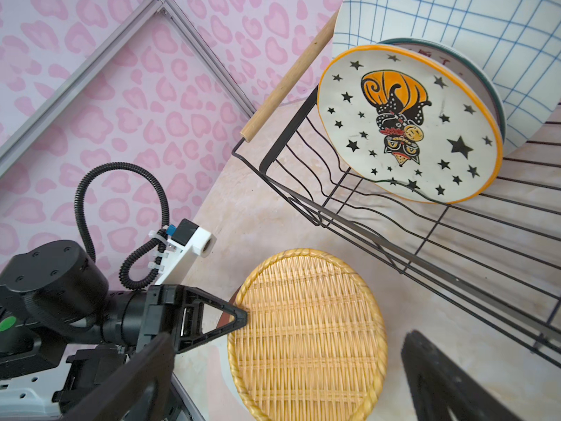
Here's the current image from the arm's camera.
L/R offset to the light wooden bar handle at (261, 116) from the tips? In centimeters, please. 3.0 centimetres left, more or less.
Is the tool tip left of the dish rack at (506, 252)? Answer yes or no. yes
My hand camera: how far up or down to the light wooden bar handle at (261, 116) from my aim? In centimeters, please. Moving 5.2 centimetres up aligns it.
